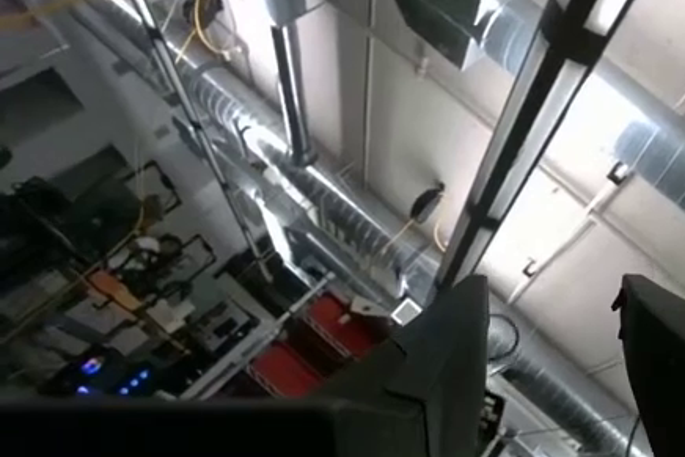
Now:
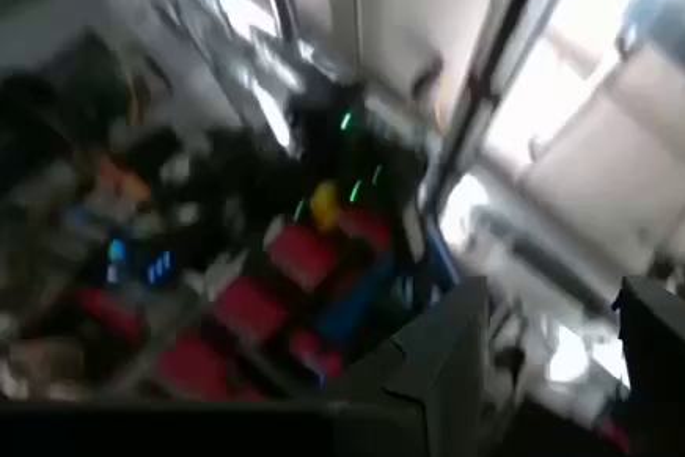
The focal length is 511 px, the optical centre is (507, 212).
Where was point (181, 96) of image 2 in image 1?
[188, 210]
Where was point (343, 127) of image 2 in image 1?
moved
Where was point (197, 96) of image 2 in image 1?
[203, 210]
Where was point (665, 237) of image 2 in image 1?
hidden
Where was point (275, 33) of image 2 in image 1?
[286, 154]
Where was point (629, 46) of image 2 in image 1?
[621, 174]
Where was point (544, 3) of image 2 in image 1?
[544, 137]
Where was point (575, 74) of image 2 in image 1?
[570, 201]
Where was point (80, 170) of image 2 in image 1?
[73, 280]
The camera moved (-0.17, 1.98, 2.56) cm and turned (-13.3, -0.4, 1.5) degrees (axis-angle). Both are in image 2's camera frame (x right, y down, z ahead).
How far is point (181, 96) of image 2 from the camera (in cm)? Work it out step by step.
In image 1: (188, 210)
Lens distortion: small
Without the rotation = (188, 210) rotated by (13.3, 0.4, -1.5) degrees = (183, 98)
Parallax in x = 183 - 181 = 2 px, too small to triangulate
Depth ≈ 511.3 cm
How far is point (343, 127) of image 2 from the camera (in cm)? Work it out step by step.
In image 1: it moved, so can't triangulate
Depth ≈ 50.2 cm
